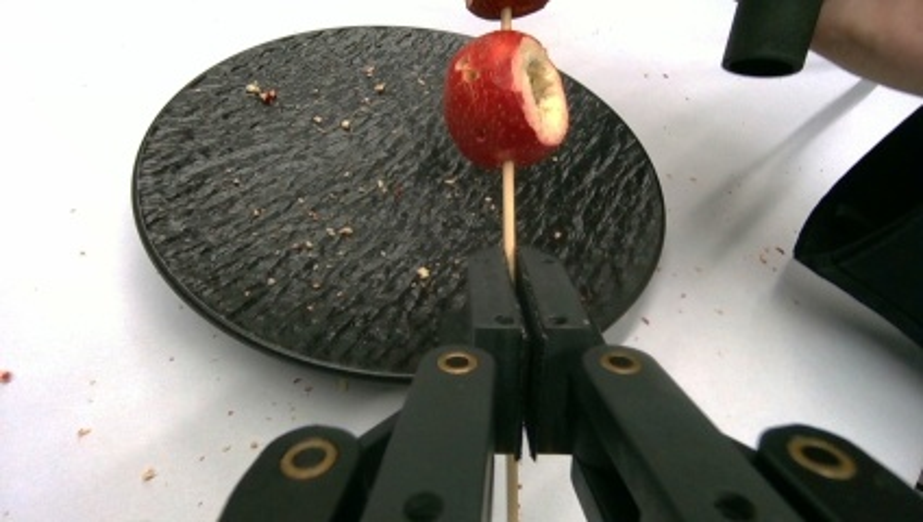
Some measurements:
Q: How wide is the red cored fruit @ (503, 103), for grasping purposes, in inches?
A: 1.0 in
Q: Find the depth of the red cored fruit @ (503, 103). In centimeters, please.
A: 9.5 cm
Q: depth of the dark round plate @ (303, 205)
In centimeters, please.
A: 18.3 cm
